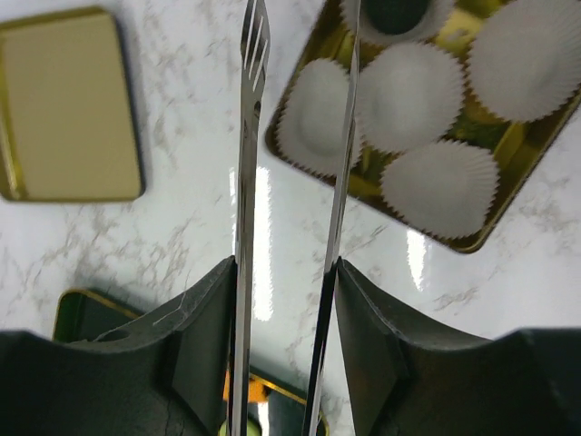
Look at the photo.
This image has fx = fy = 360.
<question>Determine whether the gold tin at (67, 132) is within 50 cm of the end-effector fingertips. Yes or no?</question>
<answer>Yes.</answer>
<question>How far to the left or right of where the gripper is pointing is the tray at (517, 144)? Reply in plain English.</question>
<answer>15.8 cm to the right, roughly.</answer>
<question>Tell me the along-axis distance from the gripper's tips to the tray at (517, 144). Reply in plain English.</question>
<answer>11.1 cm in the pointing direction.</answer>
